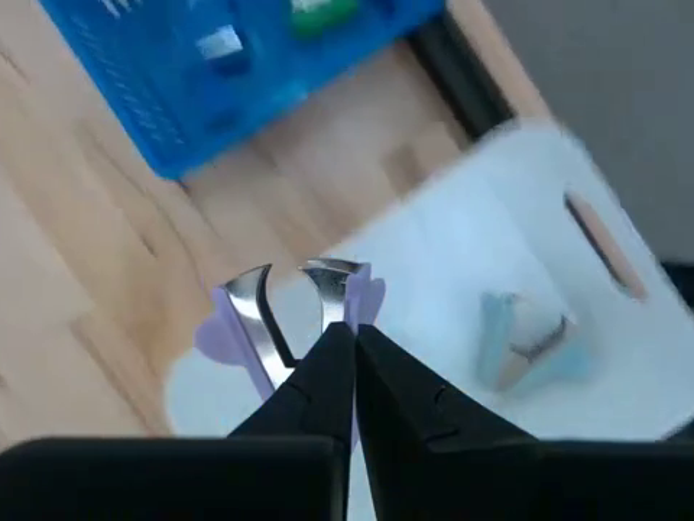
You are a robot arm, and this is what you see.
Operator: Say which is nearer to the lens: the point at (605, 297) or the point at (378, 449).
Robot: The point at (378, 449).
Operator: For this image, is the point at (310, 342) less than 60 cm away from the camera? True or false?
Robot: True.
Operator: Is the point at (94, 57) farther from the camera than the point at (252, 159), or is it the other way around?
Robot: The point at (252, 159).
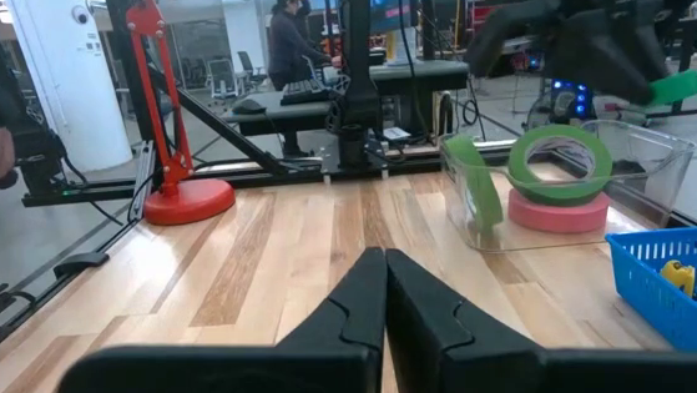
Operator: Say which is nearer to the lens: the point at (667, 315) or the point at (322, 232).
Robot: The point at (667, 315).
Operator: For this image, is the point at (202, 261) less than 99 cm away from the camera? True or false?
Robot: True.
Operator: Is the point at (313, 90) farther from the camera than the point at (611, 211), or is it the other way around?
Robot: The point at (313, 90).
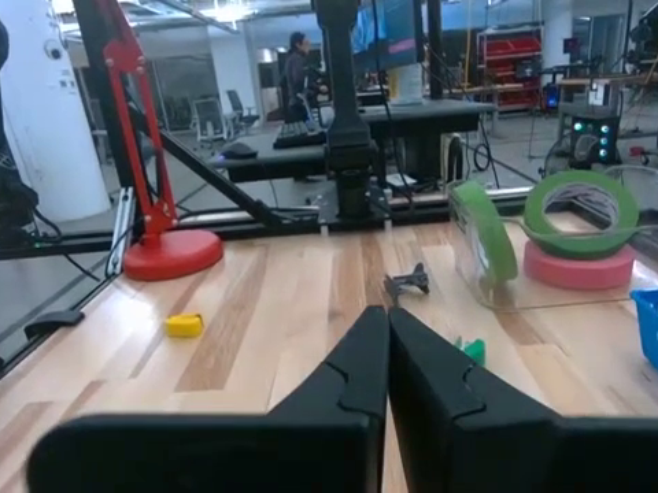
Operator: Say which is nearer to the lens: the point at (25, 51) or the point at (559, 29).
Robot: The point at (25, 51).
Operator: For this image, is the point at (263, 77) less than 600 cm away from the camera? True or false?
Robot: True.
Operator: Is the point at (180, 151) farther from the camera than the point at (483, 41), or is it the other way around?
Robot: The point at (483, 41).
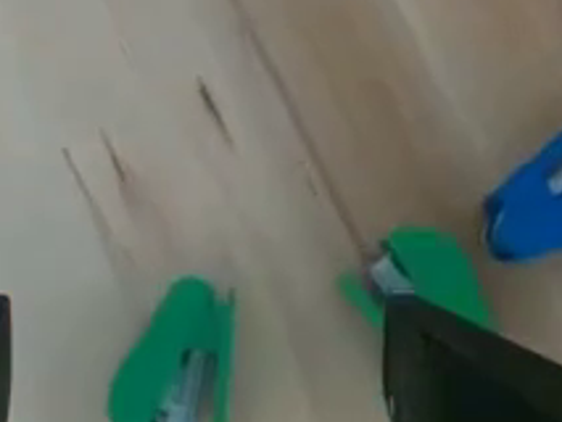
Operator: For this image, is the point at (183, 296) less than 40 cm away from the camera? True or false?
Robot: True.
